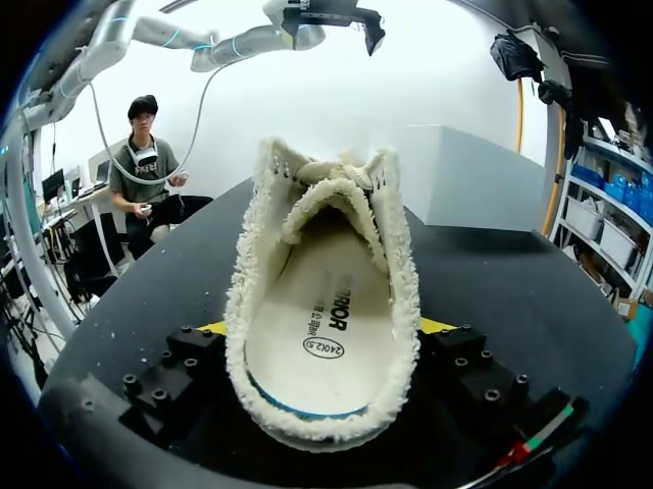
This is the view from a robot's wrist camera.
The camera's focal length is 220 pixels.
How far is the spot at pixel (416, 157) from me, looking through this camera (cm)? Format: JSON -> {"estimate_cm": 30.1}
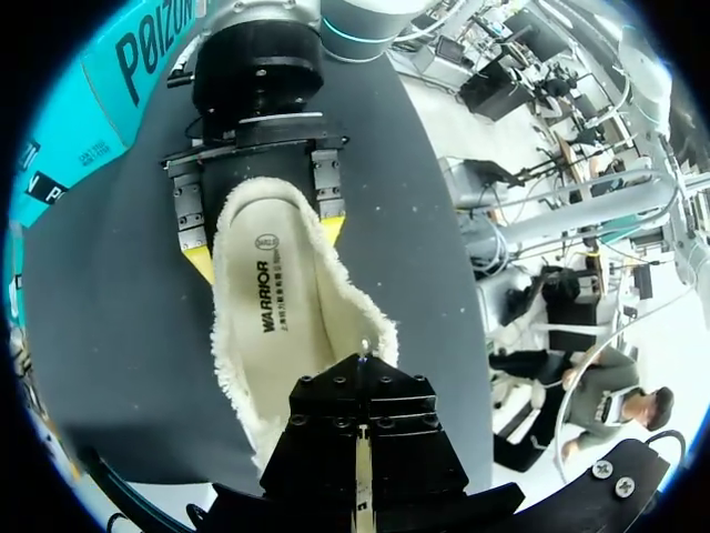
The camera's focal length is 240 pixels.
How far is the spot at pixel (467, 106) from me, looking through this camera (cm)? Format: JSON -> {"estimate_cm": 156.6}
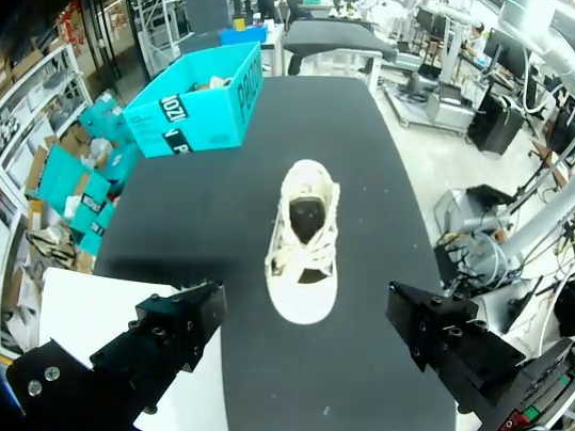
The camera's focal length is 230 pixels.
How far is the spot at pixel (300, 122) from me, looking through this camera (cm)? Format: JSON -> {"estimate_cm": 54.6}
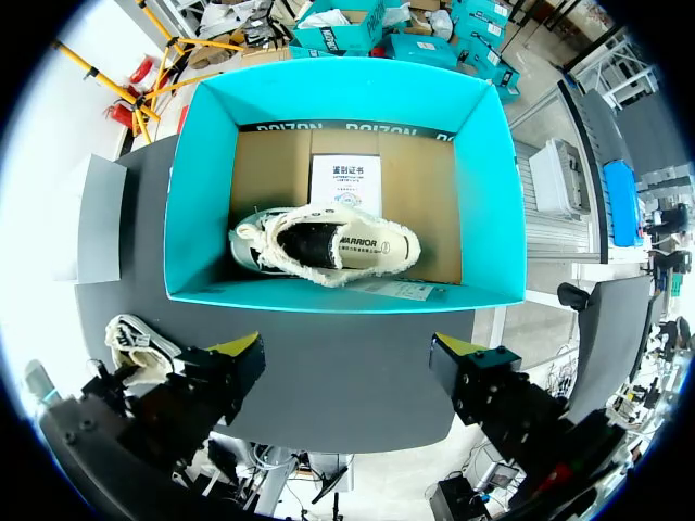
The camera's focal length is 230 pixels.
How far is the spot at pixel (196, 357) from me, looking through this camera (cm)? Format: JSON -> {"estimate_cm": 6.8}
